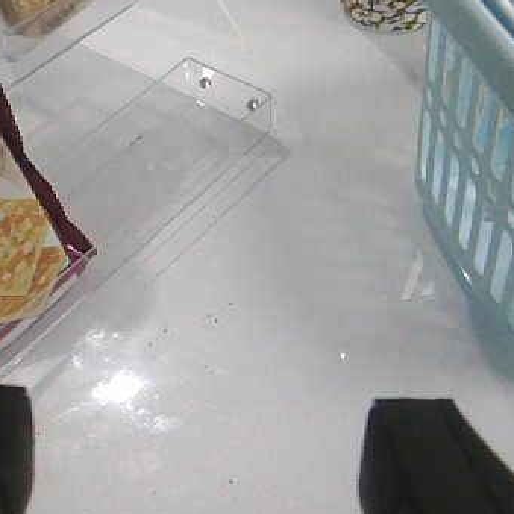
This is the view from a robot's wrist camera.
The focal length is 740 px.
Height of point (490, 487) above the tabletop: 268 millimeters.
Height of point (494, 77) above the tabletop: 174 millimeters.
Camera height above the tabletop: 355 millimeters.
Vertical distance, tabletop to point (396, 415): 260 millimeters.
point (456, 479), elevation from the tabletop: 268 millimeters.
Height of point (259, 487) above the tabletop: 0 millimeters.
